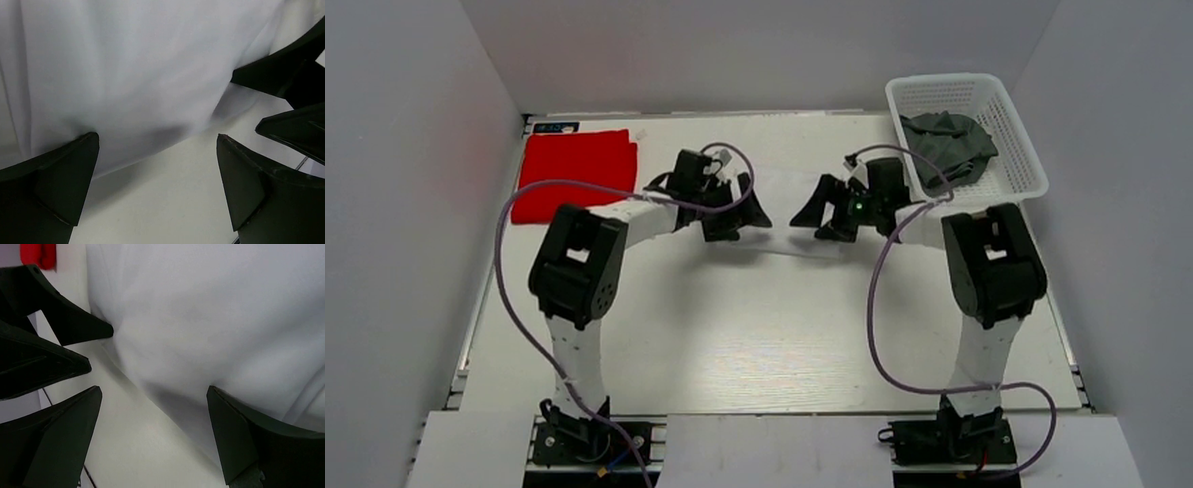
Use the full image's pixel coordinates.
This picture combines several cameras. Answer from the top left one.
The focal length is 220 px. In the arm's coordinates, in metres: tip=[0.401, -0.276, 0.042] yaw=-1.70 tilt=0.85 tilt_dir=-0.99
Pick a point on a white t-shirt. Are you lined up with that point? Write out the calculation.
White t-shirt: at (134, 57)
Where the gripper would land if lowered straight down: (132, 125)
Error right in the picture ≈ 0.004 m
Error up in the picture ≈ 0.052 m
Picture right, in the arm's axes = (cos(yaw), sin(yaw)) = (cos(-1.70), sin(-1.70)) = (-0.129, -0.992)
Picture up, in the arm's axes = (-sin(yaw), cos(yaw)) = (0.992, -0.129)
Move = error right × picture right + error up × picture up = 0.004 × (-0.129, -0.992) + 0.052 × (0.992, -0.129) = (0.051, -0.011) m
Target = tip + move = (0.401, -0.276) + (0.051, -0.011) = (0.452, -0.287) m
Distance to move = √(0.051² + (-0.011)²) = 0.052 m
Lined up (within 0.02 m)? 0.052 ≥ 0.02, so no
